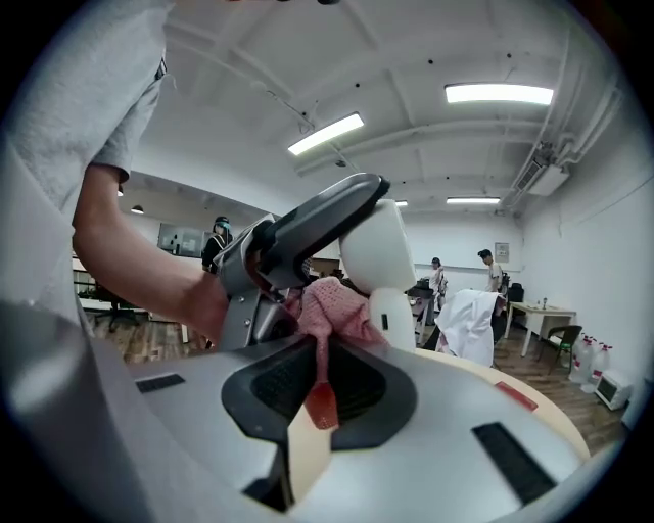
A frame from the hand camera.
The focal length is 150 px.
[INFO] 3D dist the pink cloth at (332, 305) to pixel (290, 184): 4.11 m
[INFO] 3D dist pixel (233, 177) to pixel (458, 168): 4.73 m
[INFO] 3D dist pixel (451, 201) to pixel (247, 189): 4.46 m
[INFO] 3D dist pixel (388, 152) to pixel (290, 119): 2.01 m
